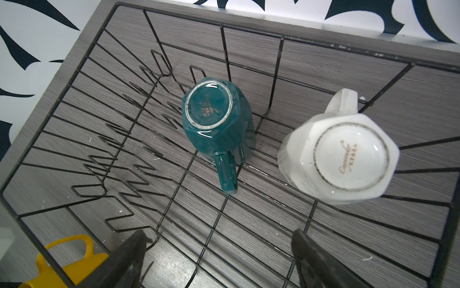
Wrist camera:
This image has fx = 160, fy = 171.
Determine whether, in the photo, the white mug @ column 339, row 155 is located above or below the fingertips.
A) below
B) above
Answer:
B
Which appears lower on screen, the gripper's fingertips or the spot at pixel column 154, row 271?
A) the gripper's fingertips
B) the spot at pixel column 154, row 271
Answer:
B
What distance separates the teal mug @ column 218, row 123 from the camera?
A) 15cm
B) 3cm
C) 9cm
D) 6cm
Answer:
A
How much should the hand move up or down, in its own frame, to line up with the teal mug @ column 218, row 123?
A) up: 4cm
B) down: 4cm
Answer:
A
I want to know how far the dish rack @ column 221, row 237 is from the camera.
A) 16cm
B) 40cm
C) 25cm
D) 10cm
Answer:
C
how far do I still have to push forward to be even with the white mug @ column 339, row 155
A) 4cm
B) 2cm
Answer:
A
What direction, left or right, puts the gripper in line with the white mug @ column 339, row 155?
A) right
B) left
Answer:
A
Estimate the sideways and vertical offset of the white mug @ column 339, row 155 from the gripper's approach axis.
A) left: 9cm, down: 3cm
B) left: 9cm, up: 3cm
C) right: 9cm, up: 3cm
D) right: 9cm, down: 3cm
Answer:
C
